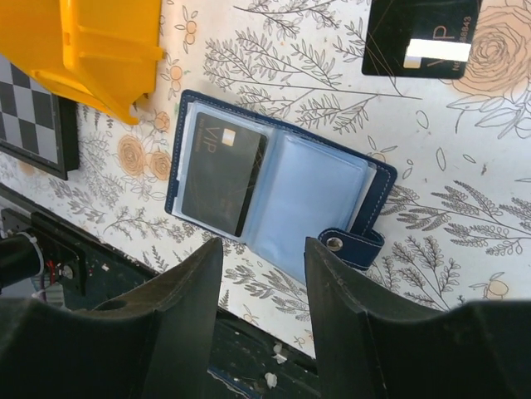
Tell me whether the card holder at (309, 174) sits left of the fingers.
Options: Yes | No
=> No
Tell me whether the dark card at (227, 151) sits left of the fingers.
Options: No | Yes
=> Yes
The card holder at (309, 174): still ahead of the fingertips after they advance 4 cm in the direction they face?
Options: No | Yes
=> Yes
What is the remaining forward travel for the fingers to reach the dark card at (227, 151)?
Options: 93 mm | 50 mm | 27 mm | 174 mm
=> 93 mm
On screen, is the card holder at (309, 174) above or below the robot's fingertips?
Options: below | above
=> above
